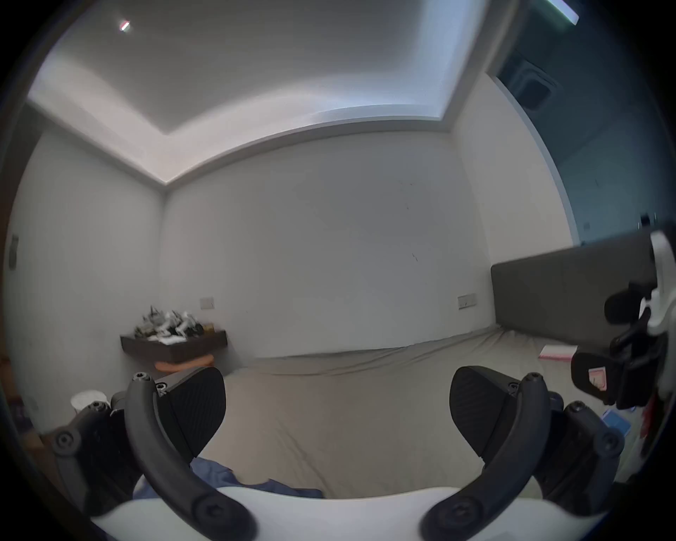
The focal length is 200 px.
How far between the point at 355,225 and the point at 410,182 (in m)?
0.601

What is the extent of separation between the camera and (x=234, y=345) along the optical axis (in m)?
1.498

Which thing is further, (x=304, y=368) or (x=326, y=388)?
(x=304, y=368)

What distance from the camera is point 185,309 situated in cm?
158.3

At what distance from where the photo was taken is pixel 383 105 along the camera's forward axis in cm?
146.5

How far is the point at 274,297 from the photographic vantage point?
4.907ft

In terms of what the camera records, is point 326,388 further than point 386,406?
Yes

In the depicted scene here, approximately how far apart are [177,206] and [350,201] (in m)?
1.934

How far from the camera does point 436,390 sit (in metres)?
0.681

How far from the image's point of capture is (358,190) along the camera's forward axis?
4.950ft

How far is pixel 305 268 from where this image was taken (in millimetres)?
1491

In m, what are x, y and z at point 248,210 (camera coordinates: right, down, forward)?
(-0.784, -0.532, 1.587)

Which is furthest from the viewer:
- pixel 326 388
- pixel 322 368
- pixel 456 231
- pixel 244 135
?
pixel 244 135

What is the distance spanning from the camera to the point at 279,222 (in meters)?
1.546

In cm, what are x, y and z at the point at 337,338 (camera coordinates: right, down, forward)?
(-0.4, 49.4, 142.0)

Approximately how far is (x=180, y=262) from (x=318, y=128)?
6.065 feet

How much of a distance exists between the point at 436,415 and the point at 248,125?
2.563m

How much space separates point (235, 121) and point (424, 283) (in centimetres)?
236.1

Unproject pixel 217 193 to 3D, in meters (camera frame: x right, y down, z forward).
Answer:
(-1.199, -0.768, 1.647)

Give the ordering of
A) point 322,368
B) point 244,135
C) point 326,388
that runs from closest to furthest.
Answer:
point 326,388
point 322,368
point 244,135

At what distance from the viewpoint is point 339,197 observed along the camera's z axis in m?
1.517

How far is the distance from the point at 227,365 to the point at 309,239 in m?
1.338

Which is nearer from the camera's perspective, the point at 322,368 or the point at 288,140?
the point at 322,368
